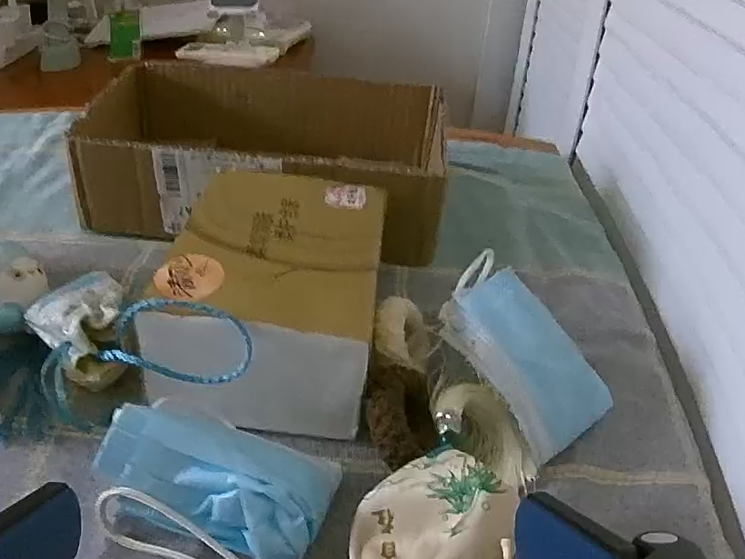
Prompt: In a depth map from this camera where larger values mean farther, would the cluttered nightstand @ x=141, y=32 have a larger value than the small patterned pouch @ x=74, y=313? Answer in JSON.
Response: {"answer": "yes"}

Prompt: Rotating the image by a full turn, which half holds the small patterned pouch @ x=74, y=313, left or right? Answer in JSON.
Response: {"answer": "left"}

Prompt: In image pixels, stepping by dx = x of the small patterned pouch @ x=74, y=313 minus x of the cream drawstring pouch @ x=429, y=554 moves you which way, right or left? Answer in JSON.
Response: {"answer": "left"}

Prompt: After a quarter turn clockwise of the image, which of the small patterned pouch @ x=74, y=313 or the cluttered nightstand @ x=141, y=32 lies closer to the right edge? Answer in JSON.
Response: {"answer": "the cluttered nightstand"}

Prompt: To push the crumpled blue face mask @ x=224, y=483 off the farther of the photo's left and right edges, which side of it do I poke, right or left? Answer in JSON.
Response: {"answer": "left"}

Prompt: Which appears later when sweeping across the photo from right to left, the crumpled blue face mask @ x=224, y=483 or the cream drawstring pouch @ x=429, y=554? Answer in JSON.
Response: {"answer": "the crumpled blue face mask"}

